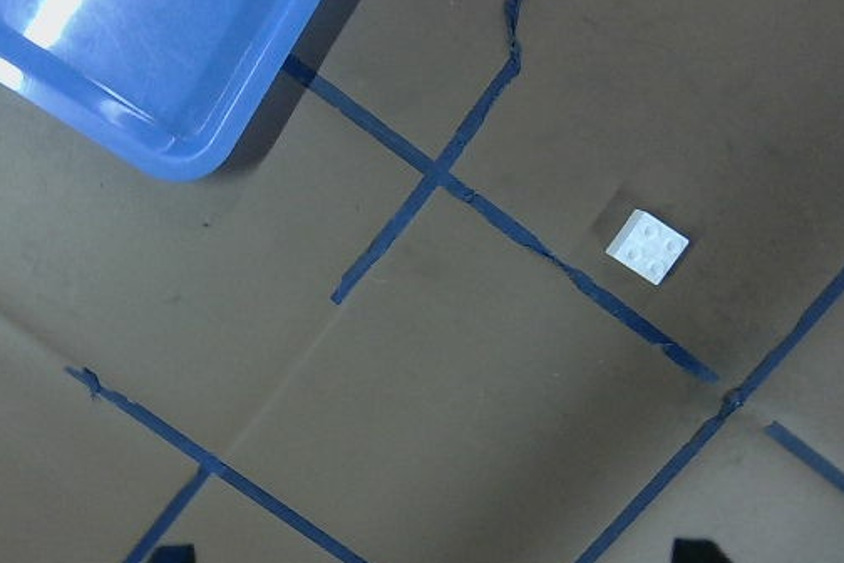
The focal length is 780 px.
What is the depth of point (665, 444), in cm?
50.0
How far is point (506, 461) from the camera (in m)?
0.506
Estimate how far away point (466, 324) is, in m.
0.487
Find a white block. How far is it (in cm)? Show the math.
Position in the image: (648, 247)
Opposite edges: (622, 229), (673, 263)
Span in pixels = sqrt((673 - 622)^2 + (263 - 229)^2) = 61 px
Actual span: about 3.6 cm
Distance from the camera = focal length * actual span / span in pixels = 780 * 3.6 / 61 = 46.0 cm
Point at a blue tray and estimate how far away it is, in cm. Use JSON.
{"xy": [143, 4], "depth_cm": 45.2}
